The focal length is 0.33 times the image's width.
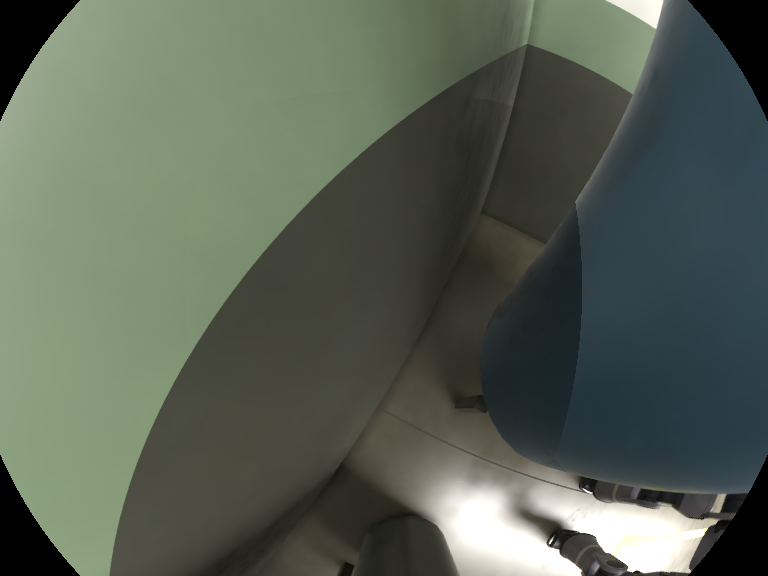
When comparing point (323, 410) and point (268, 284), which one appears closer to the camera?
point (268, 284)

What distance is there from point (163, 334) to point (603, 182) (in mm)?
383

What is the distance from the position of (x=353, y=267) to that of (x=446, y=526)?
1.07m

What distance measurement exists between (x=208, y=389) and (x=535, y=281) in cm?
45.6

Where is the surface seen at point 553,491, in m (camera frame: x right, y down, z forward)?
(0.708, 0.850, 0.635)

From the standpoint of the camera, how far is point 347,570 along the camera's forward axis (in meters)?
0.51

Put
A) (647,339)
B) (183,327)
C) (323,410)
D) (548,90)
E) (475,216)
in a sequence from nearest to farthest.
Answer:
(183,327) → (647,339) → (323,410) → (548,90) → (475,216)

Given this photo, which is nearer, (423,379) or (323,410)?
(323,410)

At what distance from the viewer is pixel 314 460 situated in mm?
330

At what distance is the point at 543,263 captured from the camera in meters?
0.37

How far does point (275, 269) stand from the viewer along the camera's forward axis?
0.305ft

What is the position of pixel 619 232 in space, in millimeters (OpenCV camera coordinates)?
(232, -55, 167)

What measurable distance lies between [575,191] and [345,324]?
117.3 centimetres

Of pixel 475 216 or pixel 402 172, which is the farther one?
pixel 475 216

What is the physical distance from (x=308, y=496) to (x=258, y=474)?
1.752 ft

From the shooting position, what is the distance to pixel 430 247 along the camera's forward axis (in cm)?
36.5

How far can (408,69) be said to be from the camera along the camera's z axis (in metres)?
0.10

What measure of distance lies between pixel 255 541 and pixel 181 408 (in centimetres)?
45.3

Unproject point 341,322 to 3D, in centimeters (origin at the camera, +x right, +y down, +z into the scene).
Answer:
(-3.1, 2.5, 18.2)

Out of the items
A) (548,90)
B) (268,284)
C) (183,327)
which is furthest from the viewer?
(548,90)

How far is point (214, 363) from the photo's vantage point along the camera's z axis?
0.08 m

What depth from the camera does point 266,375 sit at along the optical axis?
0.12m

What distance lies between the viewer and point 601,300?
0.19 meters
